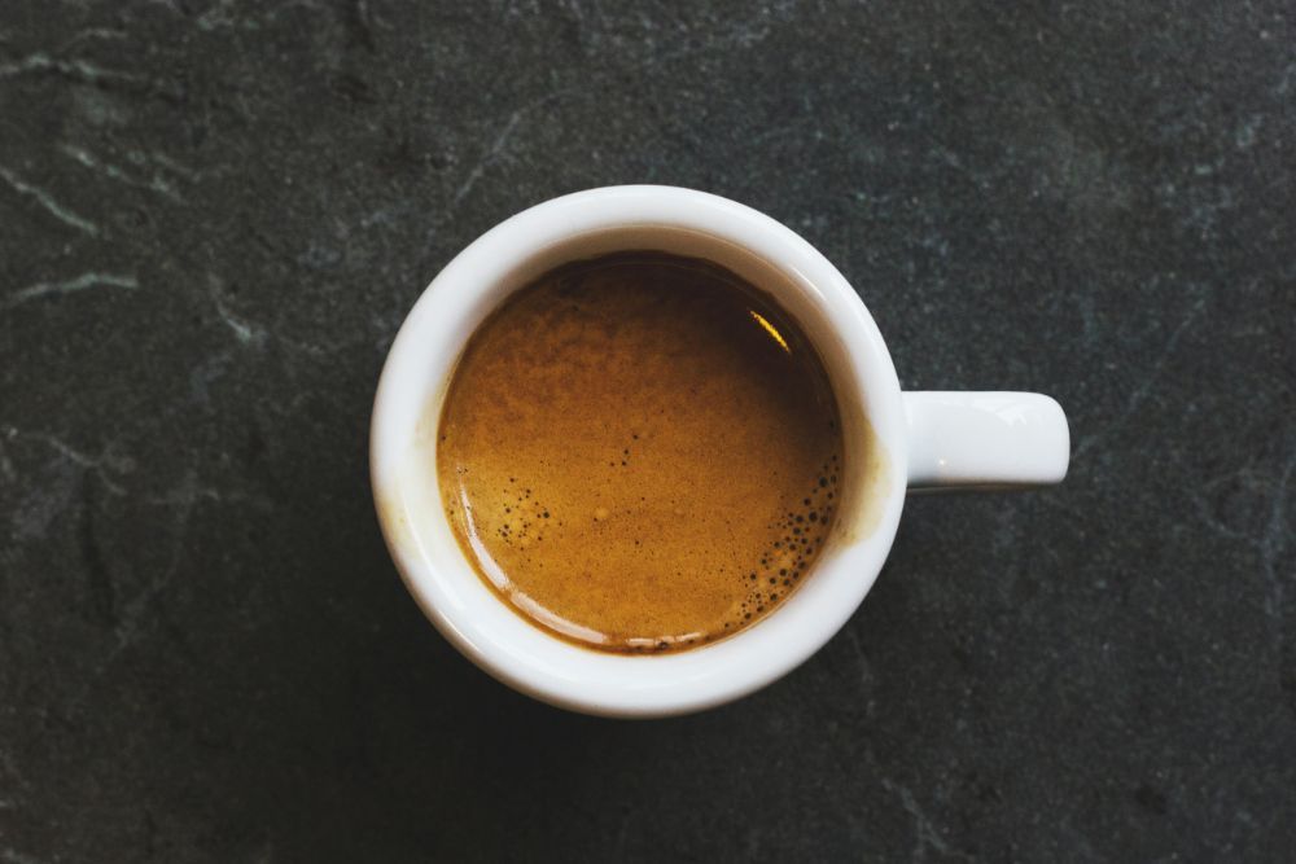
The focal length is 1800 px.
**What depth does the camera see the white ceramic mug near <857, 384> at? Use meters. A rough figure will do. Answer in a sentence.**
The white ceramic mug near <857, 384> appears at a camera distance of 0.22 meters.

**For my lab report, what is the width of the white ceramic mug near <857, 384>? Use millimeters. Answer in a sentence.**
Width-wise, the white ceramic mug near <857, 384> comes in at 62 millimeters.

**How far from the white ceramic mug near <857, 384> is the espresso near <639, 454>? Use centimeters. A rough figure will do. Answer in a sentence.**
The espresso near <639, 454> and the white ceramic mug near <857, 384> sit about 3 centimeters from each other.

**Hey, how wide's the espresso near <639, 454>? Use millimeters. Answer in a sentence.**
The span of the espresso near <639, 454> from edge to edge is 52 millimeters.

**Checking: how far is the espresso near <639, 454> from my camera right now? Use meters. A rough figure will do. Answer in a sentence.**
The range from the camera to the espresso near <639, 454> is 0.23 meters.

